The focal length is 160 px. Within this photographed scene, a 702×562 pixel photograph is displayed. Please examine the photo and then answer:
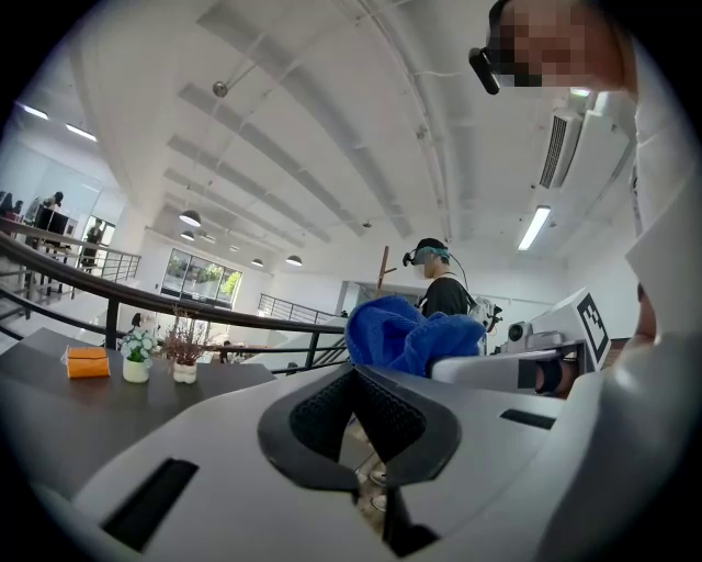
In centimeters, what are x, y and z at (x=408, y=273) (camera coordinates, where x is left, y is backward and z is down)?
(-153.9, -429.5, -27.2)

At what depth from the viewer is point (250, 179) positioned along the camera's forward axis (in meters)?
3.408

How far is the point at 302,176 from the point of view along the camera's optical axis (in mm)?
3125

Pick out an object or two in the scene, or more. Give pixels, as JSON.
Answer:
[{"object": "cloth", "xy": [408, 335]}]

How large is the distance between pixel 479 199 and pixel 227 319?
3.698m

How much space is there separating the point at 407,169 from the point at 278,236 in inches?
201.12

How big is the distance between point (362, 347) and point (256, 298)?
8.611m

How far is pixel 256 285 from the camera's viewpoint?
7.341m

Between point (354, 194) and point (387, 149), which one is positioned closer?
point (387, 149)

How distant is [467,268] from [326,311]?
4.338 meters

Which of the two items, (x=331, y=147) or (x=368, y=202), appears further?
(x=368, y=202)

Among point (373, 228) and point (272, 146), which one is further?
point (373, 228)

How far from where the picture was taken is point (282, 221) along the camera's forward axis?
200.25 inches

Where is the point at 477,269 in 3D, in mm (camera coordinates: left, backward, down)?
(-2947, -3316, -340)

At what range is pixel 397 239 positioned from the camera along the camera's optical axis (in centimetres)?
460.1

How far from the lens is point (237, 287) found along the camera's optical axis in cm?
684.3

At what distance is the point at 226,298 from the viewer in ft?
21.598

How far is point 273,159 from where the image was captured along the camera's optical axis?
2.575 m
